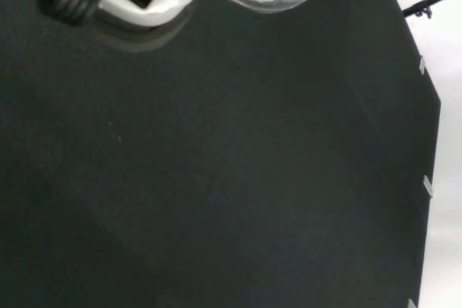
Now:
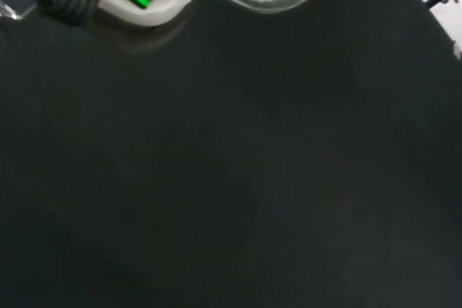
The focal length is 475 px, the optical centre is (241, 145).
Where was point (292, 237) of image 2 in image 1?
[255, 219]
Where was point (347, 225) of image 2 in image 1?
[304, 215]
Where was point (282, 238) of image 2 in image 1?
[247, 218]
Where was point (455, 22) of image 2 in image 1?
[424, 36]
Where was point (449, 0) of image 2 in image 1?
[423, 14]
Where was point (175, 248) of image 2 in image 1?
[151, 215]
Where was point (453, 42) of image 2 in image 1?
[420, 57]
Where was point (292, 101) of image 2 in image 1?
[275, 88]
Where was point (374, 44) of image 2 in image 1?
[354, 46]
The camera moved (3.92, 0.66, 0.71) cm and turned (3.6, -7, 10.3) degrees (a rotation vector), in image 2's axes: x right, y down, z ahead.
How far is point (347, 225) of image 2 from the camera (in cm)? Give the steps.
Match in image 1: (304, 215)
Lens distortion: small
Without the rotation = (304, 215) rotated by (-3.6, 7, -10.3) degrees = (380, 230)
Parallax in x = 380 - 347 = 33 px
Pixels from centre = 380 - 241 = 139 px
Depth = (focal length * move right - pixels from centre * move ahead) / parallax = (475 * 3.92 - 139 * 0.71) / 33 = (1862 - 98.69) / 33 = 1763.31 / 33 = 53.4 cm
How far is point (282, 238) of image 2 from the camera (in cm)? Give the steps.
Match in image 1: (247, 218)
Lens distortion: small
Without the rotation = (247, 218) rotated by (-3.6, 7, -10.3) degrees = (322, 242)
Parallax in x = 322 - 282 = 40 px
Pixels from centre = 322 - 241 = 81 px
Depth = (focal length * move right - pixels from centre * move ahead) / parallax = (475 * 3.92 - 81 * 0.71) / 40 = (1862 - 57.51) / 40 = 1804.49 / 40 = 45.1 cm
